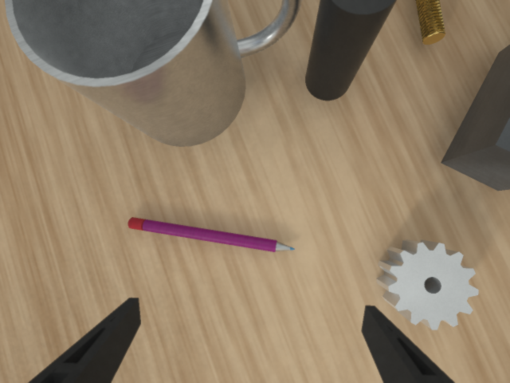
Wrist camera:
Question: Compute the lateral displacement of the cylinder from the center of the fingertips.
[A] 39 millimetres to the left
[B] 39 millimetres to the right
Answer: B

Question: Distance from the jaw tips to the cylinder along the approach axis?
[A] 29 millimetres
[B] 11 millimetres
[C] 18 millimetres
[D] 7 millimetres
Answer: A

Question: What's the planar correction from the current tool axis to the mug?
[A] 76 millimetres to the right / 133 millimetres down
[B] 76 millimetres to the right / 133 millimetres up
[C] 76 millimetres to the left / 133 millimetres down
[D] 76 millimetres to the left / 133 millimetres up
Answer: D

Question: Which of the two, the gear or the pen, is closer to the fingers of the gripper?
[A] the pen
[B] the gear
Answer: A

